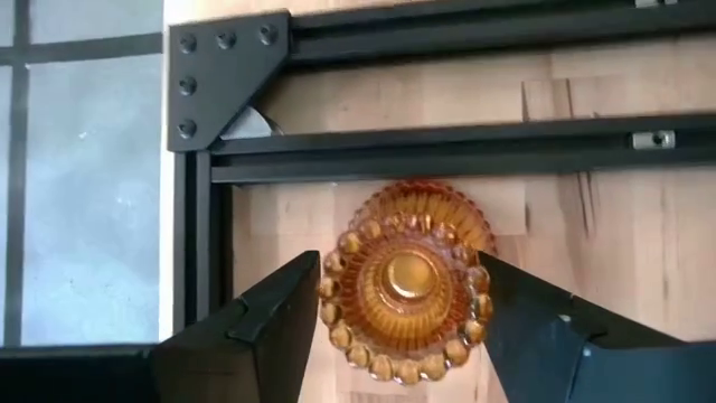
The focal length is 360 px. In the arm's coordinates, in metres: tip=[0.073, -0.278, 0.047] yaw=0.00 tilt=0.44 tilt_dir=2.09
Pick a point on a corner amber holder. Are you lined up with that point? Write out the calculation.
Corner amber holder: pixel (405, 279)
Going straight down, the gripper lands at: (400, 263)
Error right in the image ≈ 0.003 m
Error up in the image ≈ -0.002 m
Image right, in the arm's axes = (cos(yaw), sin(yaw)) = (cos(0.00), sin(0.00)) = (1.000, 0.000)
Image up, in the arm's axes = (-sin(yaw), cos(yaw)) = (0.000, 1.000)
Move = error right × image right + error up × image up = 0.003 × (1.000, 0.000) + (-0.002) × (0.000, 1.000) = (0.003, -0.002) m
New position = tip + move = (0.073, -0.278) + (0.003, -0.002) = (0.076, -0.280) m
Length of the move = √(0.003² + (-0.002)²) = 0.004 m
Lined up (within 0.02 m)? 0.004 < 0.02, so yes
